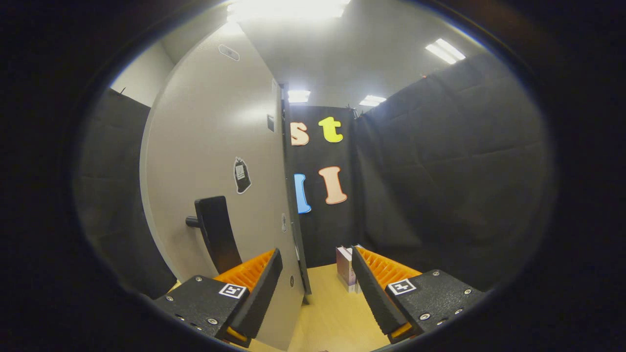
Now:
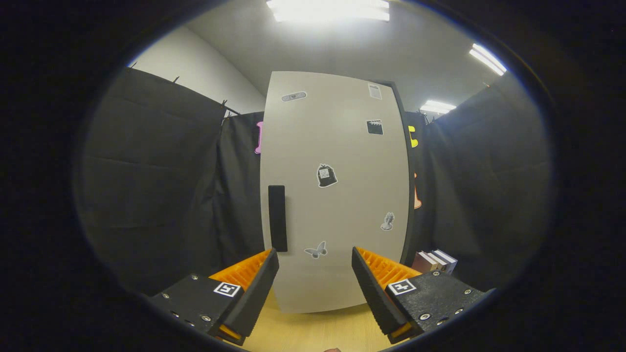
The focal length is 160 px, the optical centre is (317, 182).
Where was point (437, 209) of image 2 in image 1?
[366, 202]
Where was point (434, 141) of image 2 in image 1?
[360, 135]
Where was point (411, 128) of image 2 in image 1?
[336, 123]
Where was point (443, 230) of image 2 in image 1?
[375, 223]
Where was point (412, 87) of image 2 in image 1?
[351, 83]
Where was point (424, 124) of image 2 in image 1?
[352, 118]
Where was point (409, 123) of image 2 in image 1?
[335, 118]
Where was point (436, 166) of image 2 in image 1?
[362, 160]
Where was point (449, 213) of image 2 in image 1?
[378, 206]
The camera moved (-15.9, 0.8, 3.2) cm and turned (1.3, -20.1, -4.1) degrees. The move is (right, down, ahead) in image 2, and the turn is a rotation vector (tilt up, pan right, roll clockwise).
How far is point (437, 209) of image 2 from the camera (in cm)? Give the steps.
Match in image 1: (366, 202)
Lens distortion: too large to triangulate
Estimated depth ~ 89.2 cm
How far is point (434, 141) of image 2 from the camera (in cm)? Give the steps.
Match in image 1: (360, 135)
Lens distortion: too large to triangulate
Estimated depth ~ 100.1 cm
